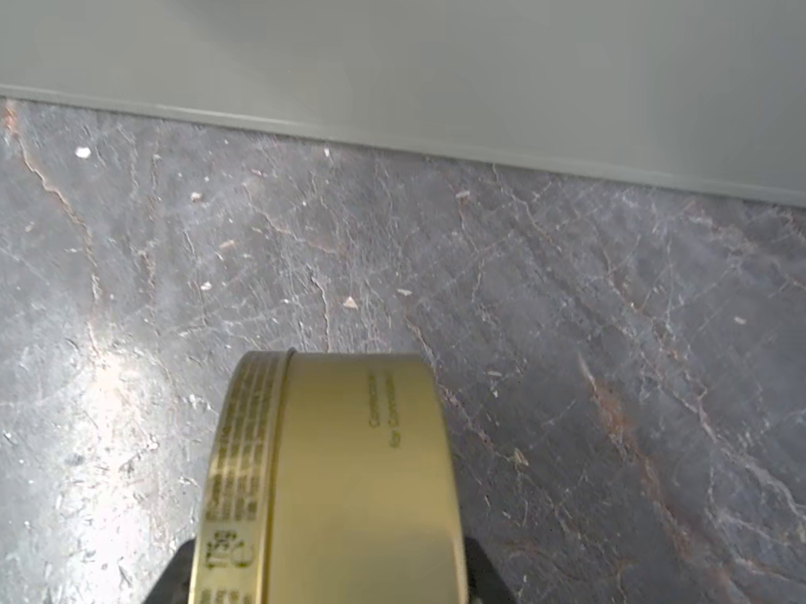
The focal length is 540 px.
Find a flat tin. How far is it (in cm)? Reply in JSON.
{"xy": [356, 562], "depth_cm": 8.0}
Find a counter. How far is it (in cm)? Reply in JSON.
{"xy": [344, 245], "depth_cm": 25.2}
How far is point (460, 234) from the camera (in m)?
0.248
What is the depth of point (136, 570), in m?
0.208
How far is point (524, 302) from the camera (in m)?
0.232
